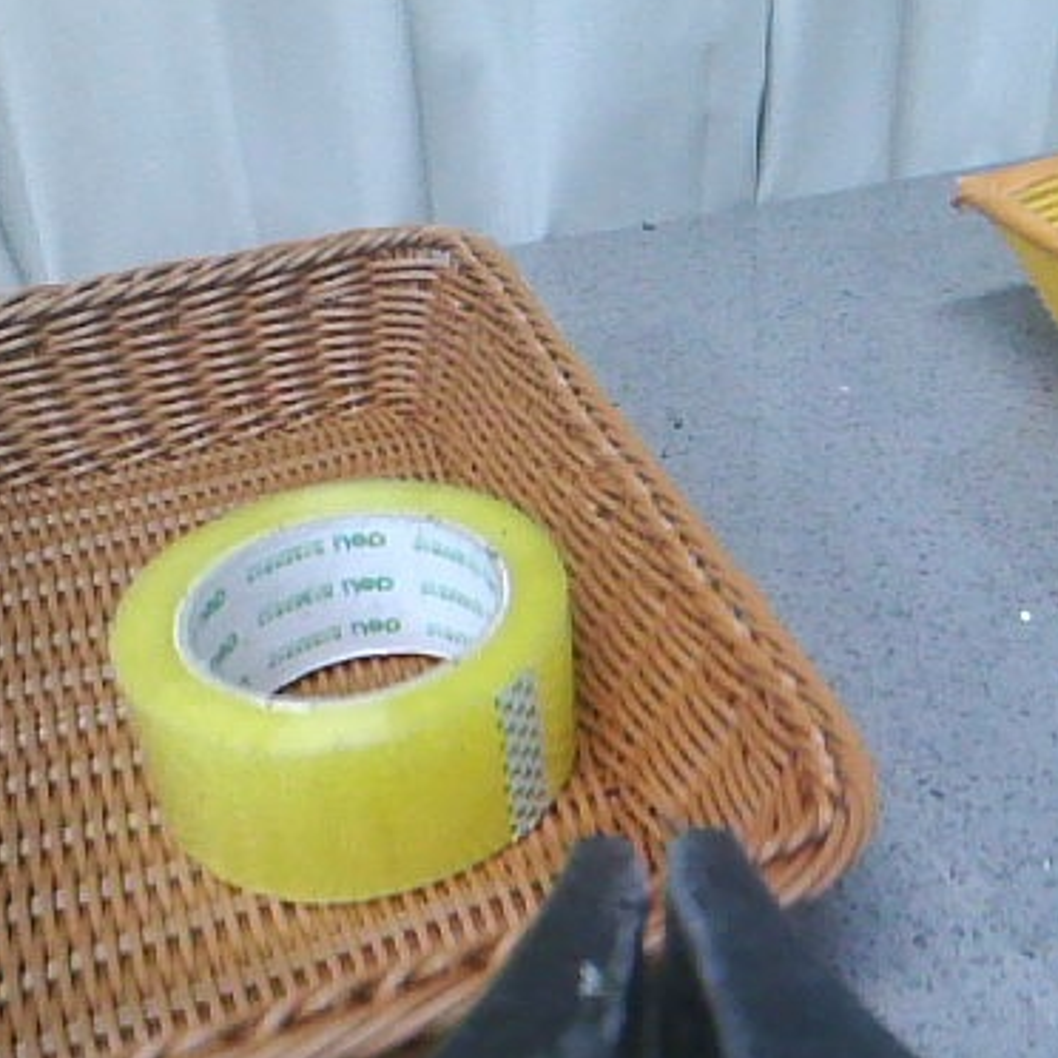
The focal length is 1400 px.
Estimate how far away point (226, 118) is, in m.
0.595
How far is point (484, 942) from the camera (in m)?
0.257
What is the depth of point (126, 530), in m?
0.462
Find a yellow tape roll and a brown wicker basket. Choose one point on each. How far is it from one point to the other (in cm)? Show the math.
Yellow tape roll: at (311, 800), depth ≈ 31.0 cm
Brown wicker basket: at (7, 1002), depth ≈ 31.7 cm
Offset across the image ≈ 8.3 cm
Depth offset = 31.7 − 31.0 = 0.7 cm
Straight-line distance = √(offset across the image² + depth offset²) = √(8.3² + 0.7²) = 8.3 cm
